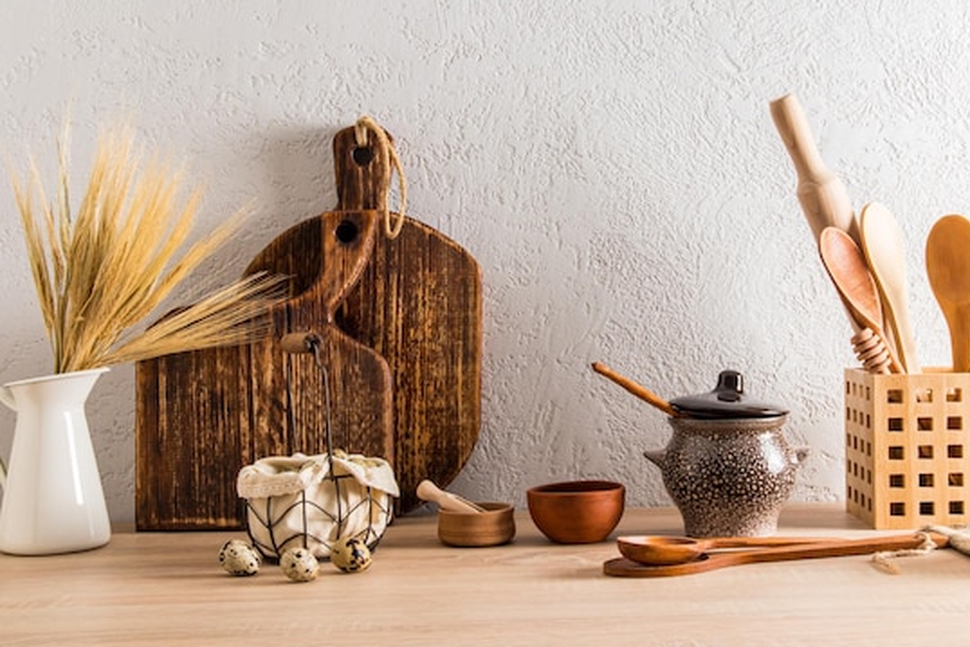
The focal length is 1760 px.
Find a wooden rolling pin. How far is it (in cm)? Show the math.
Pixel: (826, 213)
Opposite edges: (786, 94), (880, 372)
Span in pixels = sqrt((880 - 786)^2 + (372 - 94)^2) = 293 px
True span: about 25.7 cm
Depth = focal length * true span / span in pixels = 1760 * 25.7 / 293 = 154.4 cm
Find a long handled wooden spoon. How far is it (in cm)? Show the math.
Pixel: (774, 554)
Opposite edges: (604, 572), (947, 539)
Span in pixels = sqrt((947 - 604)^2 + (572 - 539)^2) = 345 px
True span: about 27.3 cm
Depth = focal length * true span / span in pixels = 1760 * 27.3 / 345 = 139.3 cm
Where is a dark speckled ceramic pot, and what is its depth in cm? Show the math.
Pixel: (729, 474)
Opposite edges: (644, 455), (794, 478)
Span in pixels = sqrt((794 - 644)^2 + (478 - 455)^2) = 152 px
True span: about 12.3 cm
Depth = focal length * true span / span in pixels = 1760 * 12.3 / 152 = 142.4 cm
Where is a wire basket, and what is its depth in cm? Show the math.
Pixel: (316, 489)
Opposite edges: (316, 336), (316, 555)
Span in pixels = 555 - 336 = 219 px
True span: about 17.3 cm
Depth = focal length * true span / span in pixels = 1760 * 17.3 / 219 = 139.0 cm
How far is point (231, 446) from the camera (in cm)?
154.6
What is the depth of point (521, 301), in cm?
163.6
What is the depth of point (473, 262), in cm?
159.8
